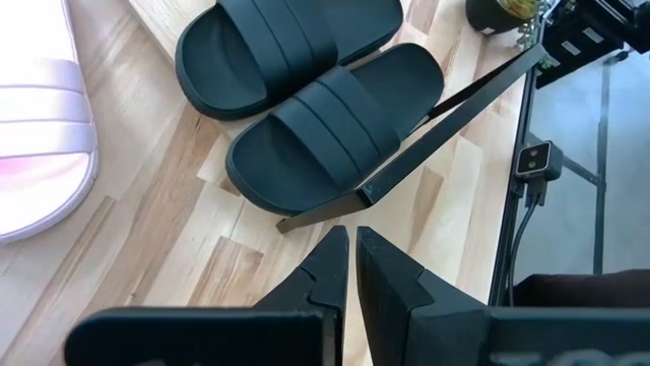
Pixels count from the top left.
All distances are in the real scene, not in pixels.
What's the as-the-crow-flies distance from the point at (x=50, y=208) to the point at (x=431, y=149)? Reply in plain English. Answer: ~27.0 cm
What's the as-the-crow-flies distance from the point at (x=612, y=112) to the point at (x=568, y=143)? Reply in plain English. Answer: ~60.3 cm
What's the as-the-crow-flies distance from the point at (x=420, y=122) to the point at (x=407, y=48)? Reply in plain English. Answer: ~7.5 cm
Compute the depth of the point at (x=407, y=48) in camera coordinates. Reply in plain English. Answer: 32.9 cm, roughly.
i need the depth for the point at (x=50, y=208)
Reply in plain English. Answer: It's roughly 24.0 cm from the lens.
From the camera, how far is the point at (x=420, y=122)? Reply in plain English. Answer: Estimated at 33.1 cm.
